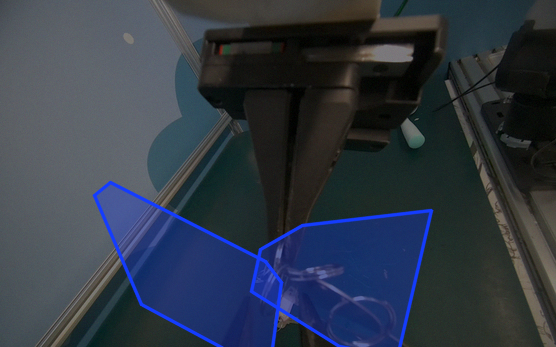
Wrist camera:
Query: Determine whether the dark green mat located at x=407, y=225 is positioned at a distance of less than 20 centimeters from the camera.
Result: no
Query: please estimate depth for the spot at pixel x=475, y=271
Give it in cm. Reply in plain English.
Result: Estimated at 22.9 centimeters.
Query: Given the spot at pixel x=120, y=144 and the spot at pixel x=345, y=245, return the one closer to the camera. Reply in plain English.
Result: The spot at pixel x=345, y=245, it seems.
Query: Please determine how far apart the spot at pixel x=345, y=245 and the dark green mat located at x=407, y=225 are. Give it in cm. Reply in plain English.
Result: Roughly 9.5 centimeters.
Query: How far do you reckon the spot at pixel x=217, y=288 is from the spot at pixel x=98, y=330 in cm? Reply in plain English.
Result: Approximately 32.4 centimeters.
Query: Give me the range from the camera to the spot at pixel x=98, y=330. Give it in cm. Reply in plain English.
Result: Maybe 44.4 centimeters.
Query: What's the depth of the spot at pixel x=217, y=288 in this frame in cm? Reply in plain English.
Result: I'd say 37.6 centimeters.
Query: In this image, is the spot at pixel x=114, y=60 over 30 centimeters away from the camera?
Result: yes
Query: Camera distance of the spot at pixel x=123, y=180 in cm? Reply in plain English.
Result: It's about 50.6 centimeters away.
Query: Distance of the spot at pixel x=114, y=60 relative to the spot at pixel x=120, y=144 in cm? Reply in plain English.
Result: Somewhere around 19.6 centimeters.
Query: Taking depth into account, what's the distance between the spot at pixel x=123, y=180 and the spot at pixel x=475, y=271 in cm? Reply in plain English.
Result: It comes to 69.8 centimeters.
